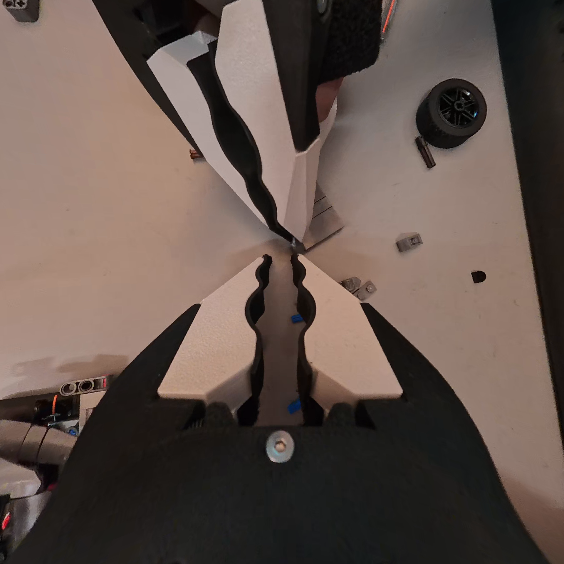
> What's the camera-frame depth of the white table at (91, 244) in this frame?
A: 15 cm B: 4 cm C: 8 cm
A
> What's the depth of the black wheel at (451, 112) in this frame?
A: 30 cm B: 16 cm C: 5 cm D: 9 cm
B
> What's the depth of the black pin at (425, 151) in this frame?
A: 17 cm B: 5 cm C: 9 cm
A
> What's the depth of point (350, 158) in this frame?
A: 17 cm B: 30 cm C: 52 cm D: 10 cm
A
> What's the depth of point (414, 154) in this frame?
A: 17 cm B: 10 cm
A
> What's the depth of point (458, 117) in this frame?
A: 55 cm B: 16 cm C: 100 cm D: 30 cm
B
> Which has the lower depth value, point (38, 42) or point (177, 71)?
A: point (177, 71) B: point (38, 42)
A
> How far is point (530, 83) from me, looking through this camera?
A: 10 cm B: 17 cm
B
